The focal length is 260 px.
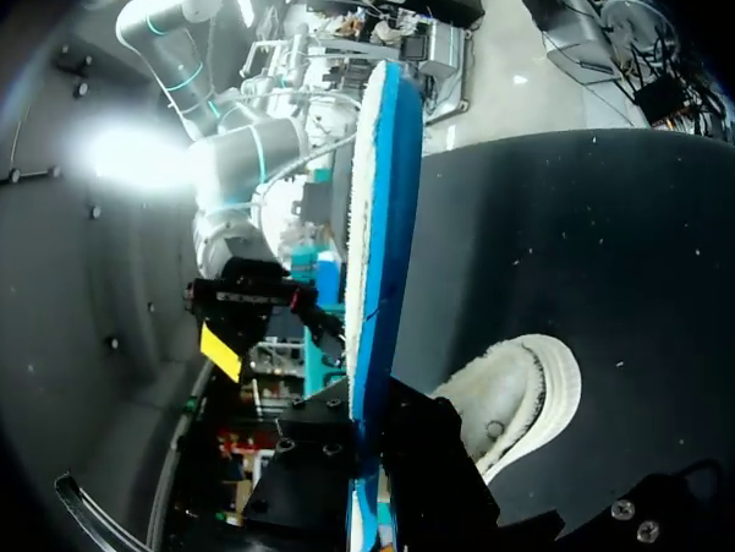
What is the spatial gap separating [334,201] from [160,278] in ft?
9.485

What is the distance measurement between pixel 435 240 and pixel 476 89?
1.580 metres

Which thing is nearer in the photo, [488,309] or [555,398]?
[555,398]

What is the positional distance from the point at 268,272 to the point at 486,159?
9.85 inches

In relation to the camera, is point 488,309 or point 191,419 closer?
point 488,309

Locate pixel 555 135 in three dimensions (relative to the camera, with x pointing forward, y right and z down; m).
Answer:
(0.135, 0.142, -0.108)

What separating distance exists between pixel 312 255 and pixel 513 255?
189.3cm

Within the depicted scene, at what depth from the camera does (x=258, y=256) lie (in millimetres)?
252

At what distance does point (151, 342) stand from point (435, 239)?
153.14 inches

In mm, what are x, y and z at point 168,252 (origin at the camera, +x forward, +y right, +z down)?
(2937, -2899, -369)

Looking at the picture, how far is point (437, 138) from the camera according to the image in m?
1.776

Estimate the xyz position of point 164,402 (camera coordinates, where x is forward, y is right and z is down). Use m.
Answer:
(2.412, -2.804, 1.699)

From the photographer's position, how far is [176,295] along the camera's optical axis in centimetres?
325.7

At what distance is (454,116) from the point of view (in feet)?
4.983

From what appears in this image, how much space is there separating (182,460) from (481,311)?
12.795ft

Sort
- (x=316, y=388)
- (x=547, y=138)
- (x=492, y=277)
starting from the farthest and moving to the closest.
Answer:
1. (x=316, y=388)
2. (x=492, y=277)
3. (x=547, y=138)

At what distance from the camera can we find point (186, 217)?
331.8 cm

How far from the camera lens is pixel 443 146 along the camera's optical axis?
1690mm

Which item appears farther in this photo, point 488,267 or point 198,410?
point 198,410

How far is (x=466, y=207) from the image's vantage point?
26.2 centimetres

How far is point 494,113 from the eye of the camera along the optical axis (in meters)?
1.109

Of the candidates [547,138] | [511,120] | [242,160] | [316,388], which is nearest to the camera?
[547,138]

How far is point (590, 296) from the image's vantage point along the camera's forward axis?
0.383 ft
